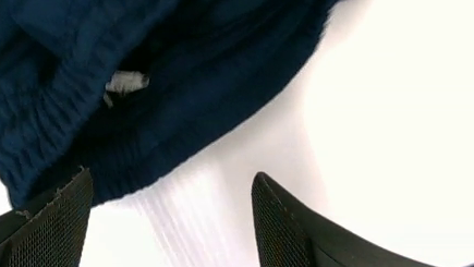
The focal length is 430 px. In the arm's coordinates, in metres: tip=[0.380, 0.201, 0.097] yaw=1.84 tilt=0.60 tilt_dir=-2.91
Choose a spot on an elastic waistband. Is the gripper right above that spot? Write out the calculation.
Elastic waistband: at (58, 123)
Spot straight below the gripper: (168, 130)
Offset right in the picture ≈ -0.048 m
Offset up in the picture ≈ 0.011 m
Picture right, in the arm's axes = (cos(yaw), sin(yaw)) = (cos(1.84), sin(1.84)) = (-0.266, 0.964)
Picture up, in the arm's axes = (-sin(yaw), cos(yaw)) = (-0.964, -0.266)
Move = offset right × picture right + offset up × picture up = -0.048 × (-0.266, 0.964) + 0.011 × (-0.964, -0.266) = (0.002, -0.049) m
Goal = tip + move = (0.380, 0.201) + (0.002, -0.049) = (0.382, 0.152) m
Length of the move = √(0.002² + (-0.049)²) = 0.049 m
Lined up (within 0.02 m)? 0.049 ≥ 0.02, so no
